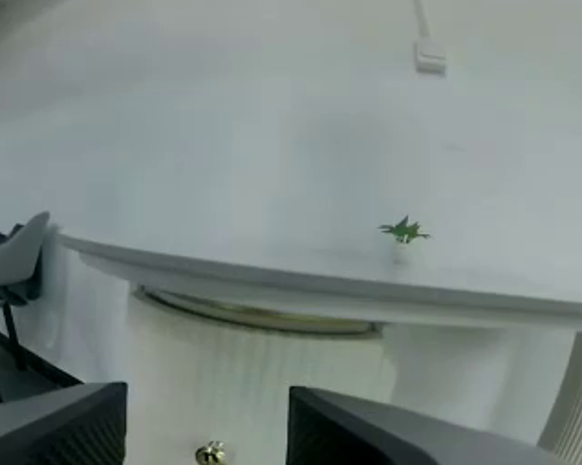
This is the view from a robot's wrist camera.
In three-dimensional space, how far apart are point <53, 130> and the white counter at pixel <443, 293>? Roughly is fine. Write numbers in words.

One hundred thirty-nine centimetres.

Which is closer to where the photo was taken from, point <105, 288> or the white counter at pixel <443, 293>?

The white counter at pixel <443, 293>.

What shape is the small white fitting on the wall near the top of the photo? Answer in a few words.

Boxy, roughly square

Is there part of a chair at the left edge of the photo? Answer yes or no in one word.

Yes

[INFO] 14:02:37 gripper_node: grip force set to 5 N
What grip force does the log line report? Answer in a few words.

5 N

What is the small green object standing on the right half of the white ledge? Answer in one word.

Plant

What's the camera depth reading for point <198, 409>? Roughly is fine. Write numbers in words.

Twenty centimetres.

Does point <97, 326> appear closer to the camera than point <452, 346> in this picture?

No.

